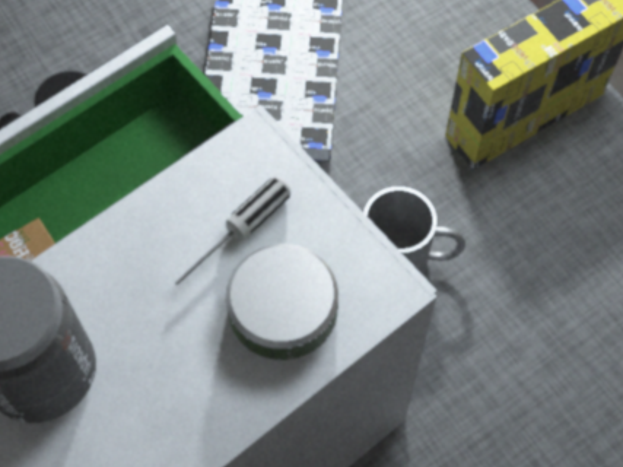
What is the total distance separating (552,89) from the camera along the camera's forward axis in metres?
1.216

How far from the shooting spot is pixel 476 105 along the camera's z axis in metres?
1.180

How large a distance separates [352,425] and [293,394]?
190 mm

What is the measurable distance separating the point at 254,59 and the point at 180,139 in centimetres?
34.1

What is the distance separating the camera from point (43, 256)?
85.9 cm

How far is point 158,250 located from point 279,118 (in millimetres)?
447

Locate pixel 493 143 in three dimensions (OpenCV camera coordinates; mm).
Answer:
(213, -105, 1247)

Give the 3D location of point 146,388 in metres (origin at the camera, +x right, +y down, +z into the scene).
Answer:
(-0.123, 0.116, 0.810)

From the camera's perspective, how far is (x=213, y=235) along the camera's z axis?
867mm

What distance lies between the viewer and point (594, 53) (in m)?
1.201

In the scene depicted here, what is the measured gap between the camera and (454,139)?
127.9 cm

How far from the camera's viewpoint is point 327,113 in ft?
4.191

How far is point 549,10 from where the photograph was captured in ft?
3.837

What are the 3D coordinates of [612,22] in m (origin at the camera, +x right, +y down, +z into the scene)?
(0.328, -0.230, 1.162)

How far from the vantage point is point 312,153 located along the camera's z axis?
4.179 ft
